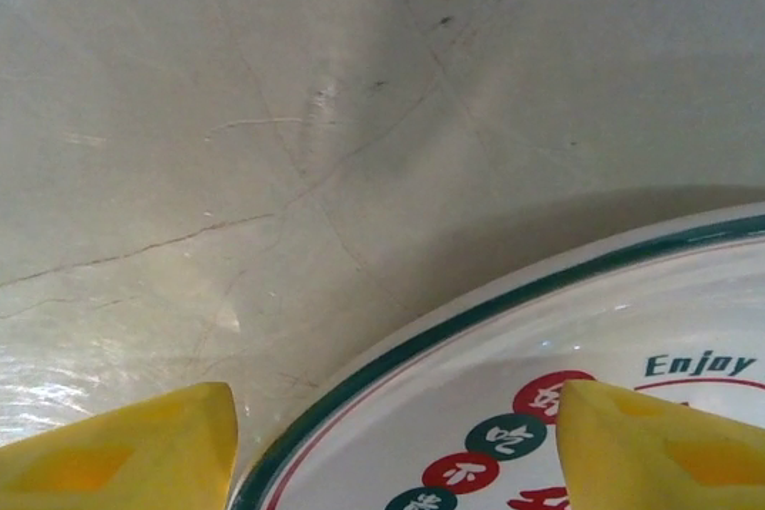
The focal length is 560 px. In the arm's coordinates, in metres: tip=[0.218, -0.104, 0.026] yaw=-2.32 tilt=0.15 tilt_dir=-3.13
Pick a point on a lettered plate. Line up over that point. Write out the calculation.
Lettered plate: pixel (721, 312)
Where the gripper would land: (395, 397)
Error right in the picture ≈ 0.057 m
Error up in the picture ≈ 0.012 m
Picture right, in the arm's axes = (cos(yaw), sin(yaw)) = (cos(-2.32), sin(-2.32)) = (-0.681, -0.732)
Picture up, in the arm's axes = (-sin(yaw), cos(yaw)) = (0.732, -0.681)
Move = error right × picture right + error up × picture up = 0.057 × (-0.681, -0.732) + 0.012 × (0.732, -0.681) = (-0.030, -0.050) m
Target = tip + move = (0.218, -0.104) + (-0.030, -0.050) = (0.188, -0.154) m
Distance to move = √((-0.030)² + (-0.050)²) = 0.058 m
Lined up already (within 0.02 m)? 0.058 ≥ 0.02, so no
